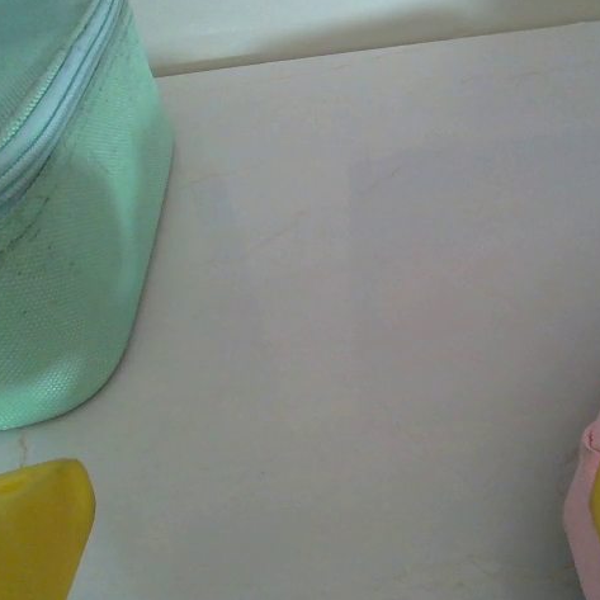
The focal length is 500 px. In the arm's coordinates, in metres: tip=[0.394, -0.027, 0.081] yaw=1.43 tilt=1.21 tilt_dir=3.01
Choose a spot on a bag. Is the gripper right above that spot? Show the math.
Bag: at (50, 137)
Going straight down, the gripper lands at: (351, 581)
Gap right in the picture: about -0.091 m
Gap up in the picture: about 0.109 m
Picture right, in the arm's axes = (cos(yaw), sin(yaw)) = (cos(1.43), sin(1.43)) = (0.140, 0.990)
Picture up, in the arm's axes = (-sin(yaw), cos(yaw)) = (-0.990, 0.140)
Move = gap right * picture right + gap up * picture up = -0.091 * (0.140, 0.990) + 0.109 * (-0.990, 0.140) = (-0.121, -0.075) m
New position = tip + move = (0.394, -0.027) + (-0.121, -0.075) = (0.273, -0.102) m
Length of the move = sqrt((-0.121)^2 + (-0.075)^2) = 0.142 m
Lined up (within 0.02 m)? 0.142 >= 0.02, so no
